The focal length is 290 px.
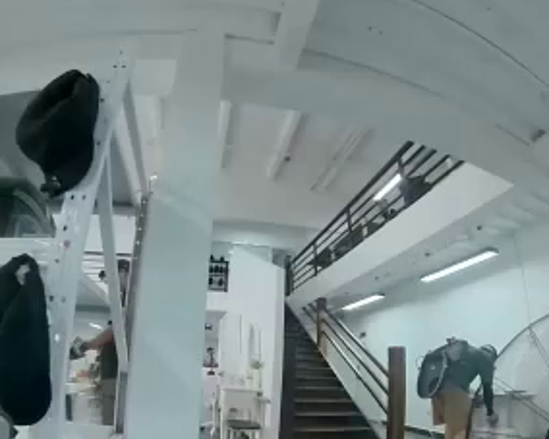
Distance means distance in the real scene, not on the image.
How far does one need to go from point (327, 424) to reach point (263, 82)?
3677mm

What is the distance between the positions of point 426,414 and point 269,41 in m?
5.204

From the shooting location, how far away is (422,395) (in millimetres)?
2402

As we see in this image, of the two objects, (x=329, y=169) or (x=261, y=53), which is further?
(x=329, y=169)

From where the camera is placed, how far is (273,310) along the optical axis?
298.0 centimetres

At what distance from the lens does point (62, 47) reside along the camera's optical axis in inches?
50.96

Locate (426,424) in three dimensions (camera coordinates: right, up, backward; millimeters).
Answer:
(2616, -3057, -3745)

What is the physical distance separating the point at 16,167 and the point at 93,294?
606 millimetres

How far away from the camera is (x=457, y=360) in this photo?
2.355m

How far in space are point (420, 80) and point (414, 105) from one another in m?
0.175

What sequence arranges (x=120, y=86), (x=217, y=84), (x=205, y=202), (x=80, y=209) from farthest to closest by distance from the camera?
(x=217, y=84), (x=205, y=202), (x=120, y=86), (x=80, y=209)

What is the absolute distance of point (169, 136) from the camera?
3.621 ft

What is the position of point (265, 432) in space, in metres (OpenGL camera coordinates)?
(-0.008, -2.073, -2.362)

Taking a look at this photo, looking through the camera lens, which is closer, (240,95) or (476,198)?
(240,95)

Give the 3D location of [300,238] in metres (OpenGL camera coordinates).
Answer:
(0.785, -0.560, -8.801)

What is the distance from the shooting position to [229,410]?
2630 mm

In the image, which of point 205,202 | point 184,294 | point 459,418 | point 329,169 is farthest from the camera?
point 329,169

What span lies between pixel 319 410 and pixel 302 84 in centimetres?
370.9

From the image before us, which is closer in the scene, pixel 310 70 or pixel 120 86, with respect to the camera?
pixel 120 86

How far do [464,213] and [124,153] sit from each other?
2.922 metres

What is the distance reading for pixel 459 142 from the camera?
1959mm

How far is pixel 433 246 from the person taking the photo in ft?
10.979

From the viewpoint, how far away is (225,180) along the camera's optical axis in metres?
8.147
